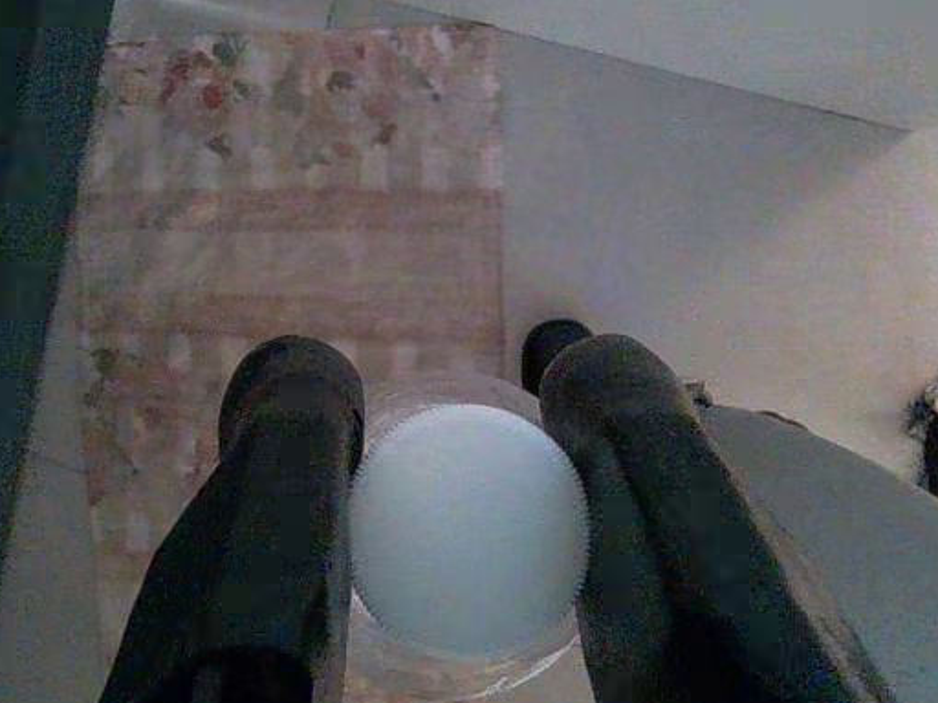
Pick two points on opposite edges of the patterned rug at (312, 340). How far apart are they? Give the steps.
Actual size: about 38.0 cm
Opposite edges: (82, 350), (501, 332)
Apparent size = sqrt((501 - 82)^2 + (350 - 332)^2) = 419 px
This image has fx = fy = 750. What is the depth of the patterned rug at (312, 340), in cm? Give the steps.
Distance = focal length * actual size / apparent size = 750 * 38.0 / 419 = 68.0 cm
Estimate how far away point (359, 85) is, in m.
0.617
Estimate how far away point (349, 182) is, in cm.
62.9
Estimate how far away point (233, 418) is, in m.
0.094
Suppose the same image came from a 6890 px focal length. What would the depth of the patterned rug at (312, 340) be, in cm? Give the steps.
Distance = focal length * actual size / apparent size = 6890 * 38.0 / 419 = 624.9 cm
